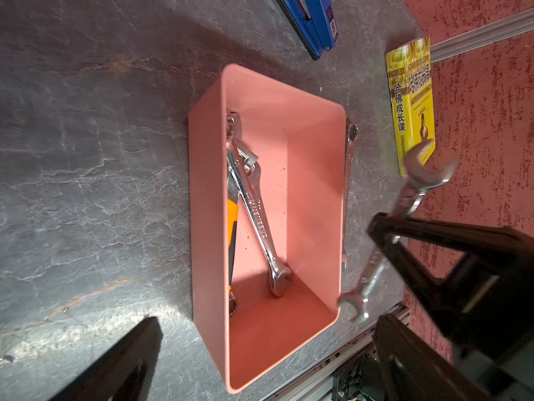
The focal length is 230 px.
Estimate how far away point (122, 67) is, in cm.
18.7
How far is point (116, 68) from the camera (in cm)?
18.4
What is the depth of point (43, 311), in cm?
16.5
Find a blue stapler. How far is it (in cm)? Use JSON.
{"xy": [309, 14], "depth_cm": 29.2}
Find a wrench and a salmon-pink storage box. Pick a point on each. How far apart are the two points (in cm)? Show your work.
Wrench: pixel (245, 169), depth: about 25.1 cm
Salmon-pink storage box: pixel (294, 124), depth: about 29.1 cm
Difference in the image plane: about 8.4 cm
Depth difference = 29.1 - 25.1 = 4.0 cm
Distance = sqrt(difference in the image plane^2 + depth difference^2) = sqrt(8.4^2 + 4.0^2) = 9.3 cm
